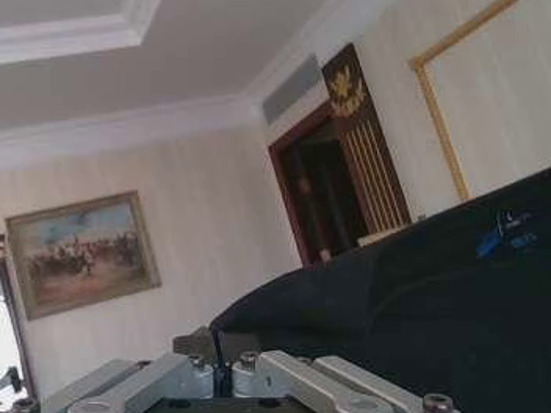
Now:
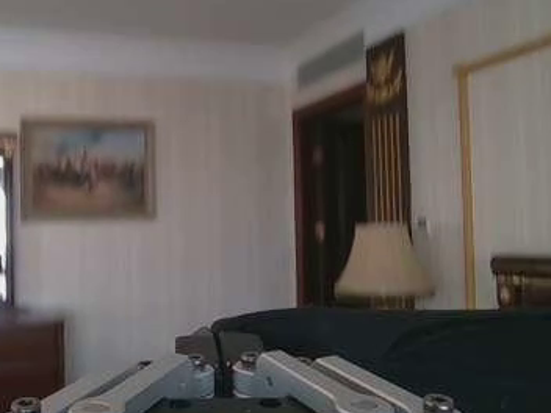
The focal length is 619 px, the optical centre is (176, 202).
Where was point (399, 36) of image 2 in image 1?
[349, 48]
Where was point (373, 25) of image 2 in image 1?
[323, 45]
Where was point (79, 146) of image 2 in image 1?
[67, 231]
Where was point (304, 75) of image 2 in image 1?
[270, 110]
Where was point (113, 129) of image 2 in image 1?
[98, 207]
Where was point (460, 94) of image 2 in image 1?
[423, 85]
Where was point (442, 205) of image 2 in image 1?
[437, 196]
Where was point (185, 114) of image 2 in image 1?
[165, 176]
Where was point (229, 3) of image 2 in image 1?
[179, 59]
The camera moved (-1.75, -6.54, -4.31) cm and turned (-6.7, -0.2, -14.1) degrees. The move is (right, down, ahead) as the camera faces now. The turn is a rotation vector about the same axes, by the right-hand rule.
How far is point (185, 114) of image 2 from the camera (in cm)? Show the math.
Match in image 1: (165, 176)
Lens distortion: small
Without the rotation = (165, 176) rotated by (6.7, 0.2, 14.1) degrees = (183, 102)
Shift in y = 102 - 114 = -12 px
Pixels from centre = 102 - 202 = -100 px
Depth = (focal length * move down - pixels from centre * move ahead) / shift = (619 * (-6.54) - (-100) * (-4.31)) / (-12) = (-4048.26 - 431) / (-12) = -4479.26 / (-12) = 373.3 cm
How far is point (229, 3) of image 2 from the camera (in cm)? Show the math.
Match in image 1: (179, 59)
Lens distortion: small
Without the rotation = (179, 59) rotated by (6.7, 0.2, 14.1) degrees = (226, -13)
Shift in y = -13 - 3 = -16 px
Pixels from centre = -13 - 202 = -215 px
Depth = (focal length * move down - pixels from centre * move ahead) / shift = (619 * (-6.54) - (-215) * (-4.31)) / (-16) = (-4048.26 - 926.65) / (-16) = -4974.91 / (-16) = 310.9 cm
